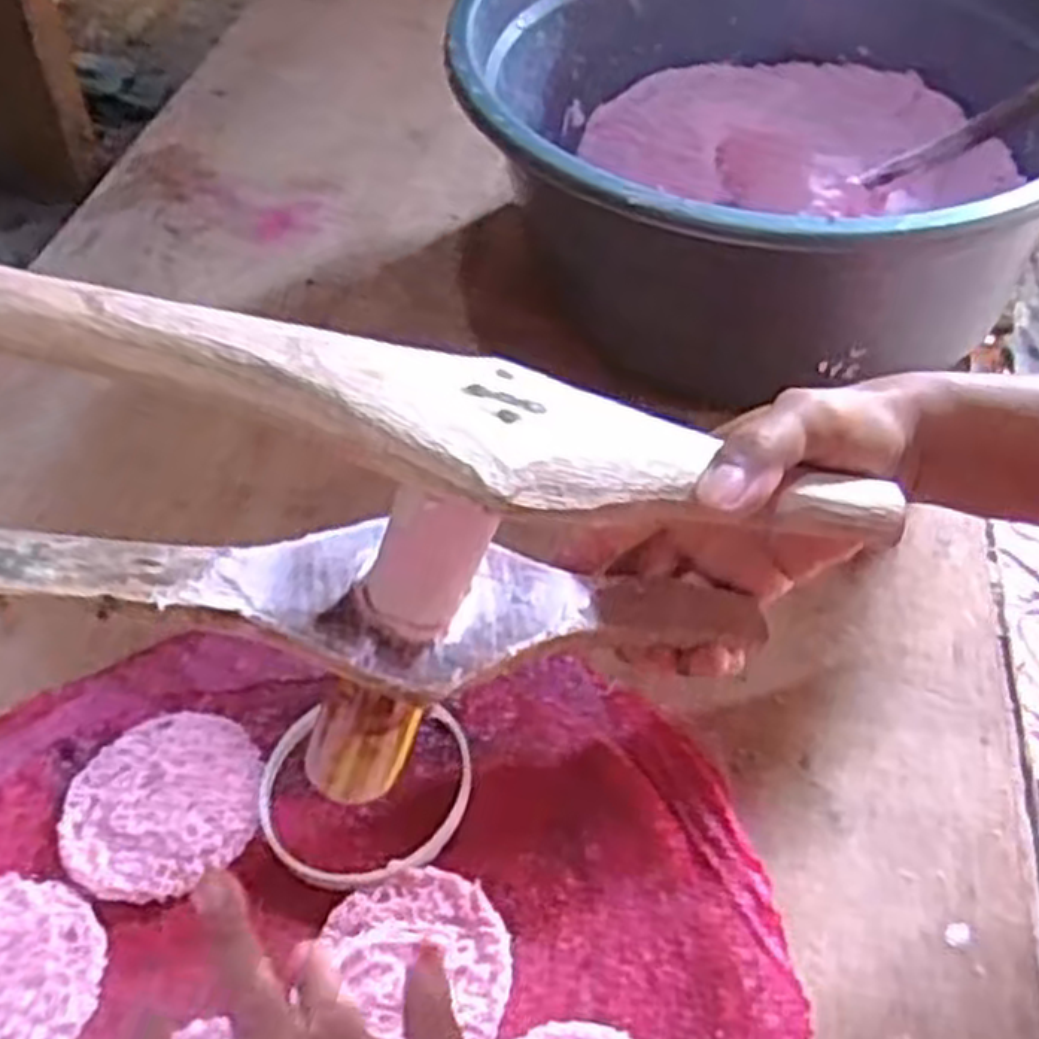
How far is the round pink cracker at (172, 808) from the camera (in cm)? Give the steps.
Endpoints: (56, 824), (256, 824)
Actual span ≈ 8.7 cm
Apparent span = 256 − 56 = 200 px
Focal length ≈ 1090 px
Distance = focal length × actual span / apparent span = 1090 × 8.7 / 200 = 47.4 cm
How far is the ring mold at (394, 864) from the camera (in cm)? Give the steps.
Endpoints: (255, 799), (470, 799)
Actual span ≈ 9.4 cm
Apparent span = 470 − 255 = 215 px
Distance = focal length × actual span / apparent span = 1090 × 9.4 / 215 = 47.7 cm
